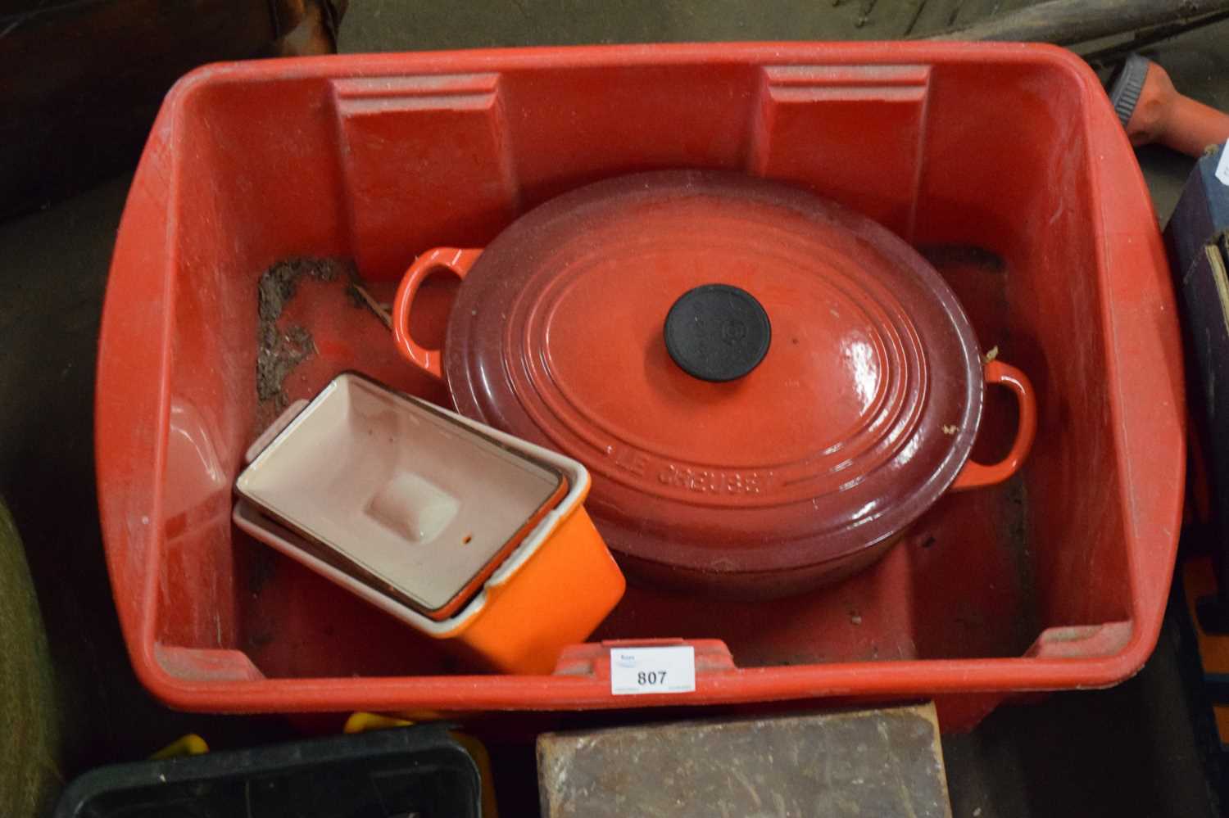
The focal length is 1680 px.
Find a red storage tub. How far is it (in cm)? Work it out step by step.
Pixel: (540, 139)
Edges: (105, 345), (1181, 368)
Apparent size = √((1181 − 105)² + (368 − 345)²) = 1076 px
Real size ≈ 69.1 cm
Distance = focal length × real size ÷ apparent size = 1680 × 69.1 ÷ 1076 = 107.9 cm
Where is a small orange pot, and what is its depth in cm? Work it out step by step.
Pixel: (433, 521)
Edges: (260, 440), (614, 606)
Apparent size = √((614 − 260)² + (606 − 440)²) = 391 px
Real size ≈ 23.5 cm
Distance = focal length × real size ÷ apparent size = 1680 × 23.5 ÷ 391 = 101.0 cm
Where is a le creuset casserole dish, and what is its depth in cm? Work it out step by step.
Pixel: (723, 372)
Edges: (403, 279), (1018, 461)
Apparent size = √((1018 − 403)² + (461 − 279)²) = 641 px
Real size ≈ 38.7 cm
Distance = focal length × real size ÷ apparent size = 1680 × 38.7 ÷ 641 = 101.4 cm
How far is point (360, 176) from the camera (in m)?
1.107
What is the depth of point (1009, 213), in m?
1.159
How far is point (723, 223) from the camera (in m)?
1.073
